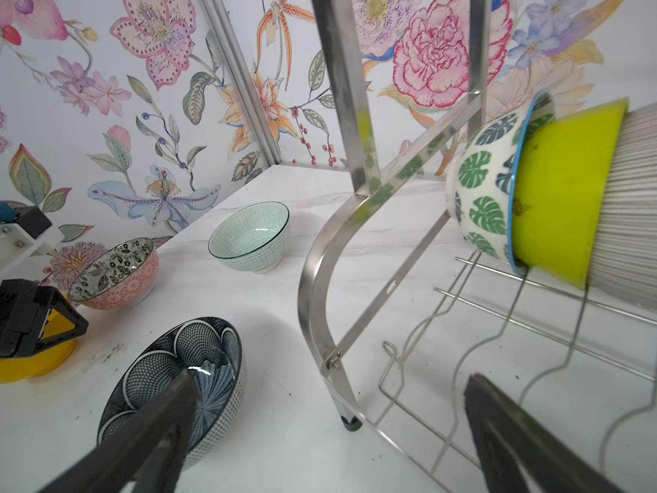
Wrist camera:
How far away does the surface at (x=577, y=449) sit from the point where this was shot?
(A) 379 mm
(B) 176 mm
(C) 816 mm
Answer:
(B)
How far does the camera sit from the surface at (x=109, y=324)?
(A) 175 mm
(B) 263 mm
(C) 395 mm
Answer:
(C)
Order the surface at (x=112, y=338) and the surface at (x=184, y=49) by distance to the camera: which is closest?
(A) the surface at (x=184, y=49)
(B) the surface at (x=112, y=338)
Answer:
(B)
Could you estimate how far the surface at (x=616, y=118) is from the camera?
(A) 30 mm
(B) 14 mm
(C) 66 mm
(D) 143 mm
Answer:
(D)
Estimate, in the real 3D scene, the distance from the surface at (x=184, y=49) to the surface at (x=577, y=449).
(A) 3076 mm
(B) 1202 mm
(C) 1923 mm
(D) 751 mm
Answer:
(D)
